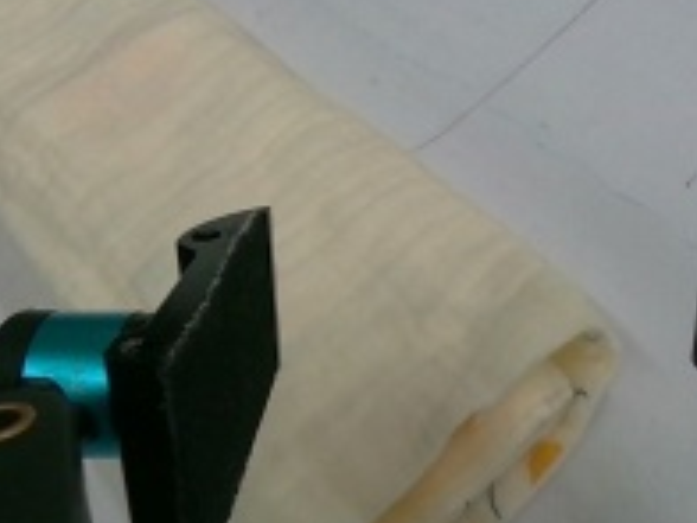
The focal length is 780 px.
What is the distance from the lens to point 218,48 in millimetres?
196

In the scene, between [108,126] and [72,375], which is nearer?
[72,375]

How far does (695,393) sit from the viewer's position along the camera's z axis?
14.6 centimetres

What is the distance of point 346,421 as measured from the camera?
13.2 centimetres

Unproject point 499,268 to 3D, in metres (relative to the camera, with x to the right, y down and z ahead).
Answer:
(0.029, 0.001, 0.148)

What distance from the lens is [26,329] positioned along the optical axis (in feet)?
0.264

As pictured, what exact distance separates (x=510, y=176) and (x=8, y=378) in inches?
5.21

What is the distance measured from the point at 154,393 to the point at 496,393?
0.242 ft

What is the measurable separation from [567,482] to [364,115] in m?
0.107

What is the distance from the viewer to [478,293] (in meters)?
0.145

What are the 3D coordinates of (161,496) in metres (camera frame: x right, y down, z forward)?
(-0.016, 0.021, 0.071)

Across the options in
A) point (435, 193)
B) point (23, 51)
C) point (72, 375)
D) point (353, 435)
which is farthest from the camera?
point (23, 51)

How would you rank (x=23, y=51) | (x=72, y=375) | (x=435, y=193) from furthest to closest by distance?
(x=23, y=51) > (x=435, y=193) > (x=72, y=375)

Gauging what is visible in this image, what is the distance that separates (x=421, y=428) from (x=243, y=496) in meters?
0.031

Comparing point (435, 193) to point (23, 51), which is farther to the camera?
point (23, 51)

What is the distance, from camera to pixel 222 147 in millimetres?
178

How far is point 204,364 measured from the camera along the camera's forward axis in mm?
77

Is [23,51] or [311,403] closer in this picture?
[311,403]

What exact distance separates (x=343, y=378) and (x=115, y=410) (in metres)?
0.071

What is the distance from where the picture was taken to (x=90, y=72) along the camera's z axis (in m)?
0.198

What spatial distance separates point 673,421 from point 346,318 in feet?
0.216

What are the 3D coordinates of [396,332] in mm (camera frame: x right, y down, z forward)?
(9, 13, 144)

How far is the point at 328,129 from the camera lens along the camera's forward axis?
176mm
